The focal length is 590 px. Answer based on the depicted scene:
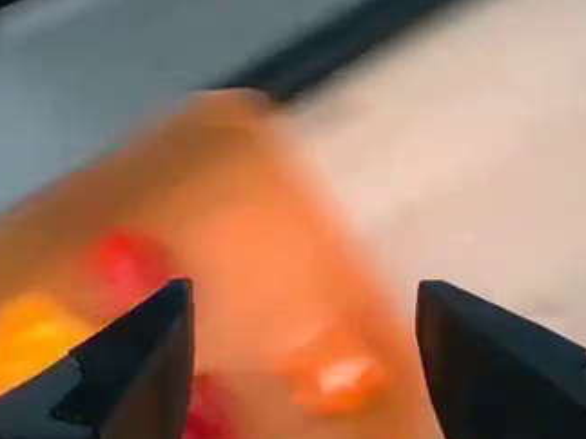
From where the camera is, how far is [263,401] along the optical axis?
0.224 meters

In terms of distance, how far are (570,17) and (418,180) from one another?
0.097 metres

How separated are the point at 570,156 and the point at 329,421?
0.139 m

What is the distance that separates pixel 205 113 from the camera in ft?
0.645

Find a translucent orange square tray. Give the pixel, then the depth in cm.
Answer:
(249, 273), 24.0 cm

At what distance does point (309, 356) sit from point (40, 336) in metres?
0.103

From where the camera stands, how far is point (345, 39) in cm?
24.8

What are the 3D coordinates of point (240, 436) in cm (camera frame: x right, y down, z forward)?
(-2.0, 8.2, 22.2)

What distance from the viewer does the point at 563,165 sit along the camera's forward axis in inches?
9.35

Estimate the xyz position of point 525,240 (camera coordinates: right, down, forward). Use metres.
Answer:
(0.088, 0.008, 0.231)

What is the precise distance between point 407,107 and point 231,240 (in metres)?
0.093

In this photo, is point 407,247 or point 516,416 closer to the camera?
point 516,416

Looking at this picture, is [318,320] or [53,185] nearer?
[53,185]

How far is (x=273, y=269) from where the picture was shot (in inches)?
9.40

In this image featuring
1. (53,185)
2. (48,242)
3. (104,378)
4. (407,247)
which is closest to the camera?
(104,378)

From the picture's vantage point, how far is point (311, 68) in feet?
0.808

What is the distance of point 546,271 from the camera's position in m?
0.226

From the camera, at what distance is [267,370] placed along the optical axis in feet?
0.746
